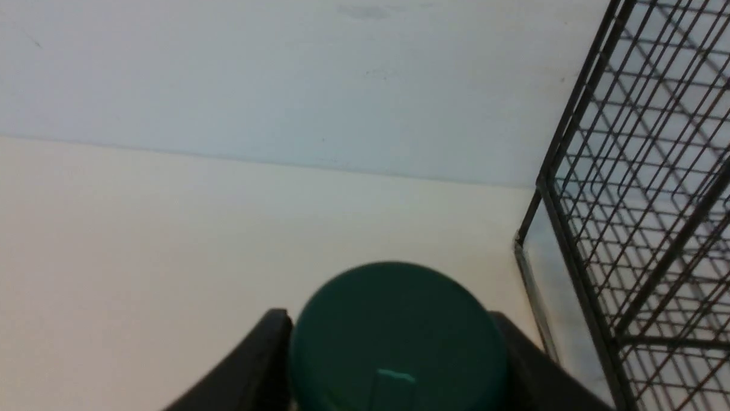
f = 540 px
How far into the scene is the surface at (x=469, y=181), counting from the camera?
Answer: 32.4 centimetres
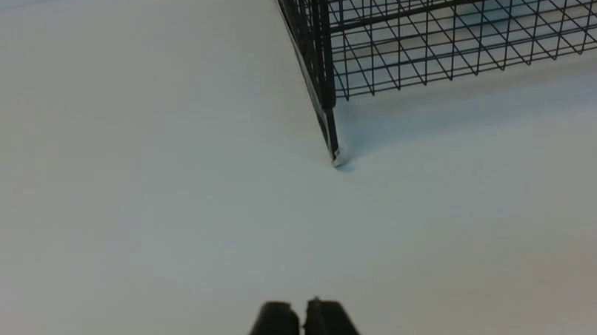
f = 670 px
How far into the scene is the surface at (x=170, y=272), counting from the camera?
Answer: 31.5 centimetres
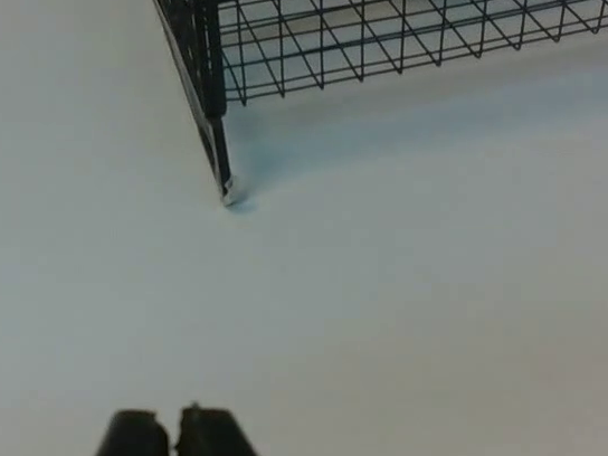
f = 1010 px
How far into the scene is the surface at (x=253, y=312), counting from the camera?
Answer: 32.4 centimetres
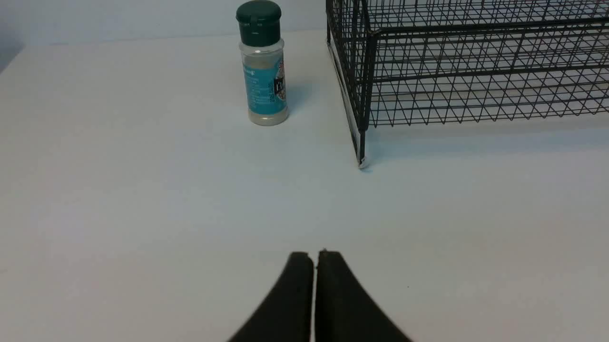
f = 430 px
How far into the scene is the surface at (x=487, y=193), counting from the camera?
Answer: 34.1 centimetres
